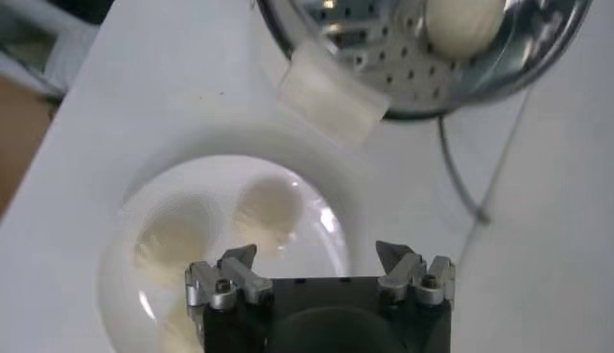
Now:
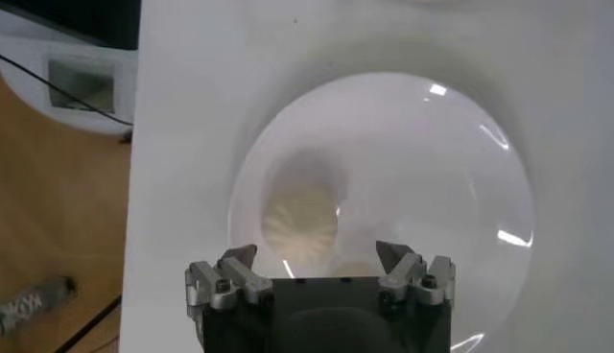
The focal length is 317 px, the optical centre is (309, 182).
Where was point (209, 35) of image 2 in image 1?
[148, 81]
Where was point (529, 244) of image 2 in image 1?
hidden
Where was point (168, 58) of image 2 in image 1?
[105, 85]
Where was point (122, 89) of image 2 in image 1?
[61, 55]
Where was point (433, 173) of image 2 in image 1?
[287, 246]
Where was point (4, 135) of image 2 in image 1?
out of view
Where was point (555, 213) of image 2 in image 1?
hidden
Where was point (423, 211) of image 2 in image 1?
[271, 273]
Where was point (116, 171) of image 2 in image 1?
[23, 125]
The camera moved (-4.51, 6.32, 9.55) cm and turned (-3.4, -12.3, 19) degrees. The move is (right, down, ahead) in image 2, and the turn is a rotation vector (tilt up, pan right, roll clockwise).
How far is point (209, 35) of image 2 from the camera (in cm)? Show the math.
In image 1: (148, 81)
Lens distortion: small
Without the rotation = (148, 81) rotated by (3.4, 12.3, -19) degrees = (199, 114)
Disparity in y = 114 - 35 = 79 px
Pixels from centre = 114 - 182 = -68 px
Depth = (focal length · move down - pixels from centre · move ahead) / disparity = (317 · 6.32 - (-68) · 9.55) / 79 = (2003.44 - (-649.4)) / 79 = 2652.84 / 79 = 33.6 cm
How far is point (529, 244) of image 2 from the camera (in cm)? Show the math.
In image 1: hidden, so can't triangulate
Estimated depth ≈ 33.6 cm
